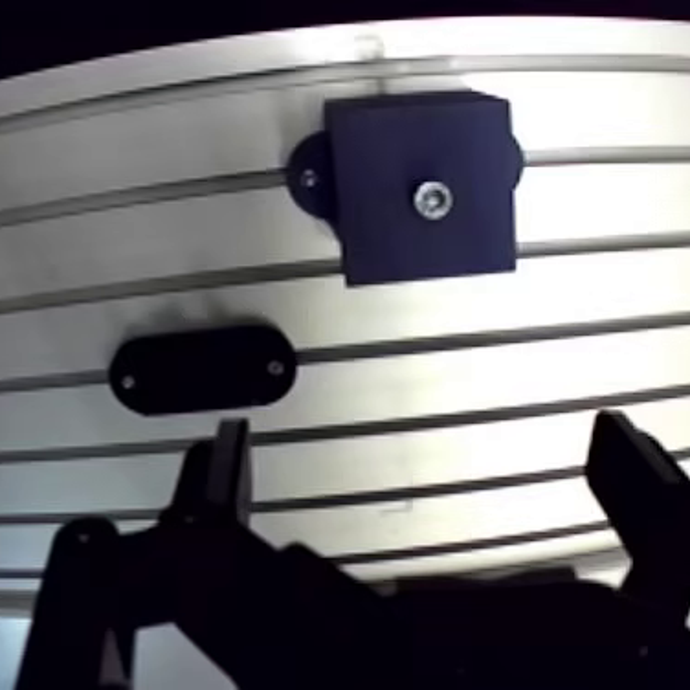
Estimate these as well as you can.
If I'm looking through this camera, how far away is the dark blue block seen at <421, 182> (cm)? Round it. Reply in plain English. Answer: The dark blue block seen at <421, 182> is at a depth of 28 cm.
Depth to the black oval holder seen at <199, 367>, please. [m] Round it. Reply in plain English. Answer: Looking through the camera, the black oval holder seen at <199, 367> is about 0.37 m away.
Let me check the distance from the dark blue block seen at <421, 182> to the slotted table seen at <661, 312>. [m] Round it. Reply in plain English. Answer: The actual distance between the dark blue block seen at <421, 182> and the slotted table seen at <661, 312> is close to 0.20 m.
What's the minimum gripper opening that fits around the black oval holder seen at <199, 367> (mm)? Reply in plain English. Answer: A grasp on the black oval holder seen at <199, 367> requires a jaw opening of about 46 mm.
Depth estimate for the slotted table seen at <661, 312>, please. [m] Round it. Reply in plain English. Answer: The camera is separated from the slotted table seen at <661, 312> by 0.37 m.
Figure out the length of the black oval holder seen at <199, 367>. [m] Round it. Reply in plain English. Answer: The longest visible dimension of the black oval holder seen at <199, 367> is 0.11 m.
